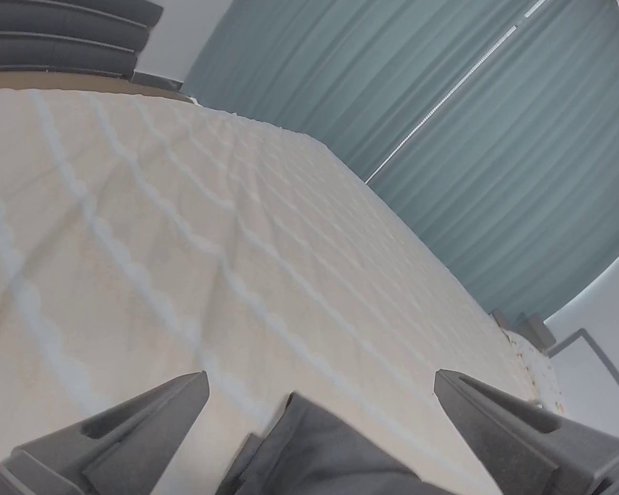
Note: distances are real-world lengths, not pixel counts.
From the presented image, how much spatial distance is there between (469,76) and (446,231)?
965mm

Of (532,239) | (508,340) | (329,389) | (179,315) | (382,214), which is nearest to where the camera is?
(179,315)

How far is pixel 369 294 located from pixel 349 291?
0.179ft

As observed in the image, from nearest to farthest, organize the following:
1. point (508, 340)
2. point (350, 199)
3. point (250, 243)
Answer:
point (250, 243), point (350, 199), point (508, 340)

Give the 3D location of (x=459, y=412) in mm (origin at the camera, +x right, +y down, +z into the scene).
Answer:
(51, 56, 65)

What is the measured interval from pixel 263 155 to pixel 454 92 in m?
1.334

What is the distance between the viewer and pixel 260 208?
0.358m

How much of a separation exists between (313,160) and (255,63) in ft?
4.291

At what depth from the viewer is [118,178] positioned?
0.698 feet

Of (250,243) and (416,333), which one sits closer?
(250,243)

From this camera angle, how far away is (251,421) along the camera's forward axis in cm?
14.7

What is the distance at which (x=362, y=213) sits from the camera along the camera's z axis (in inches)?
28.34

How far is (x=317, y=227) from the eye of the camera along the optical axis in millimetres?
437

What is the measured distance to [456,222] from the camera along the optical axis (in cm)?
140.4

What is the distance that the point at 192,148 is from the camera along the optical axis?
0.355 m

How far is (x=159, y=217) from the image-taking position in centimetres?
22.0

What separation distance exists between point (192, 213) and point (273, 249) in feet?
0.344

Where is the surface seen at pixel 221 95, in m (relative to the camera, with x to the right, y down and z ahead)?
(-0.684, -1.176, 1.692)

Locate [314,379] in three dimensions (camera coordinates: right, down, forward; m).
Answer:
(0.004, 0.120, 0.208)

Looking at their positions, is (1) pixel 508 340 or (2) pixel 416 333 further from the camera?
(1) pixel 508 340

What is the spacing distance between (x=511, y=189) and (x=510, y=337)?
2.942 feet

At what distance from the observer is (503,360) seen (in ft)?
2.389

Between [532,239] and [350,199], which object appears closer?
[350,199]
